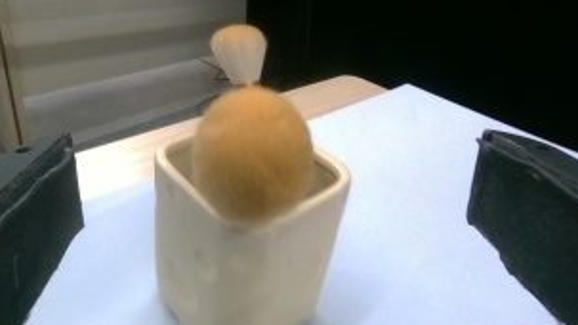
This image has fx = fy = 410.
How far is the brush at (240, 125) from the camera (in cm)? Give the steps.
Physical span: about 3.4 cm
Edge pixels: (199, 125), (306, 125)
Span in the image = 306 - 199 = 107 px
Distance = focal length * physical span / span in the image = 410 * 3.4 / 107 = 13.0 cm
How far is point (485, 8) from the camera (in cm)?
103.9
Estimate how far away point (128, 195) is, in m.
0.343
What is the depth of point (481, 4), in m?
1.045
